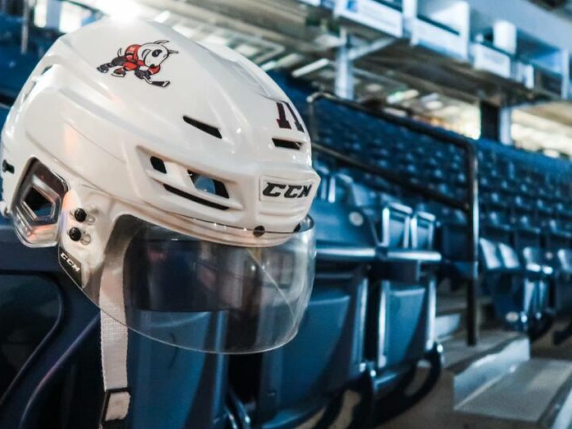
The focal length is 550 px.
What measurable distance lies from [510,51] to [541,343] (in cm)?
918

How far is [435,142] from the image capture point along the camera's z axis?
7.83 meters

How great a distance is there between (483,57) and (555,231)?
714 cm

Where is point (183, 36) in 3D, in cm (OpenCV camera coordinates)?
(-14, -24, 75)

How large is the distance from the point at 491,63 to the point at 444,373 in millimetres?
9821

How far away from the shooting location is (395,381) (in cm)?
167

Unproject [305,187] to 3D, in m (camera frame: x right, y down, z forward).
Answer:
(0.02, -0.03, 0.69)

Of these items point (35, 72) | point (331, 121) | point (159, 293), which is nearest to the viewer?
point (159, 293)

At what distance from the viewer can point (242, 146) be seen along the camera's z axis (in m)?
0.63

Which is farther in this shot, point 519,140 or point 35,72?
point 519,140

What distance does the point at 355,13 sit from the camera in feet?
27.5

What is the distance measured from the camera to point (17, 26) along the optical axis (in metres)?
4.32

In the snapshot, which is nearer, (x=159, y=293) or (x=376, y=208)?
(x=159, y=293)

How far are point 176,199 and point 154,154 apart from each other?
0.06 metres

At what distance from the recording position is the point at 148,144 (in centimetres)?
60

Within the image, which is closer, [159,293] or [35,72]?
[159,293]

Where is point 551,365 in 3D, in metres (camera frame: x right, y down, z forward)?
(1.14, 0.65, 2.33)

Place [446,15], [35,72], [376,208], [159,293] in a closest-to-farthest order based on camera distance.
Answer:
[159,293]
[35,72]
[376,208]
[446,15]

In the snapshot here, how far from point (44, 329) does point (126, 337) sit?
0.83ft

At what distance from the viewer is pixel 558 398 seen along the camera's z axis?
1.78 metres

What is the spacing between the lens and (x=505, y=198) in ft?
16.6

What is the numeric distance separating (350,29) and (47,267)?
9066mm

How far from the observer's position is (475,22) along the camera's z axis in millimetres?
11053
